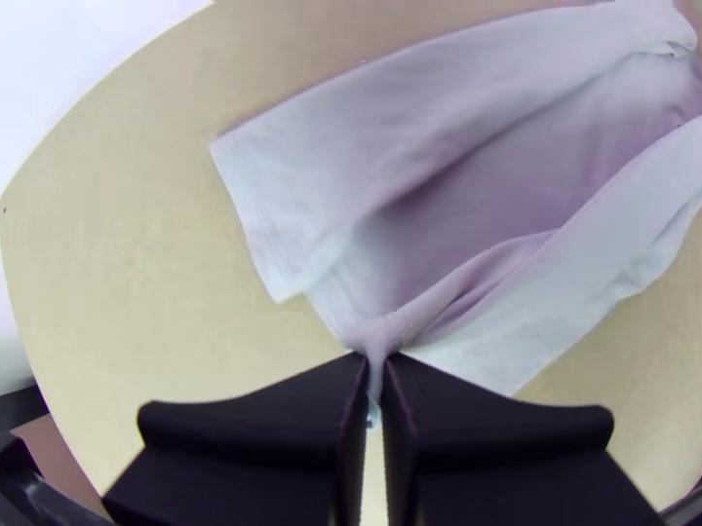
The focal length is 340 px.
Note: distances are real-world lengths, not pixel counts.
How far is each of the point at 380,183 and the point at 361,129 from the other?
0.133 feet

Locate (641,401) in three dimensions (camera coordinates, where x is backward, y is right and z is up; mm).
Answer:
(-195, 253, -124)

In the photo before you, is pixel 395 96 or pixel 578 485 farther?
pixel 395 96

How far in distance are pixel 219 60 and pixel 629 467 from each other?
510 mm

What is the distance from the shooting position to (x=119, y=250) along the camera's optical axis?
20.8 centimetres

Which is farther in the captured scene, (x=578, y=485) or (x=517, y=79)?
(x=517, y=79)

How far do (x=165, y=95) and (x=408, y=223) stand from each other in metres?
0.214

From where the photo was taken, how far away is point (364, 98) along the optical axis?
211mm

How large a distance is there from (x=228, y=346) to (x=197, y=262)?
0.058m

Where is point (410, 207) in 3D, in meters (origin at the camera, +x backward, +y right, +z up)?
(-0.205, 0.037, 0.034)

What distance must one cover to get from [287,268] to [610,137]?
275 mm

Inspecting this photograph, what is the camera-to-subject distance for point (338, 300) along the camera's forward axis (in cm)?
20.4

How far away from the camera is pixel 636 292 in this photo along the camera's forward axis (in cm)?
20.1

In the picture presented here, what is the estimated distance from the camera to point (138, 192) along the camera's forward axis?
21.0 cm

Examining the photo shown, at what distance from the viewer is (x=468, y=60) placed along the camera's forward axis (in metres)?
0.212

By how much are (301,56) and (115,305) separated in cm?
23.0

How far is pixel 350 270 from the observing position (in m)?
0.205

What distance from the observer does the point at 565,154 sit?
204mm

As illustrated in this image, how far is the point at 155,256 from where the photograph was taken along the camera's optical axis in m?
0.207

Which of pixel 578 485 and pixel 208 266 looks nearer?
pixel 578 485

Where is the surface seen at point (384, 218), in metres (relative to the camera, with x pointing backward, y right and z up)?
(-0.205, 0.020, 0.027)
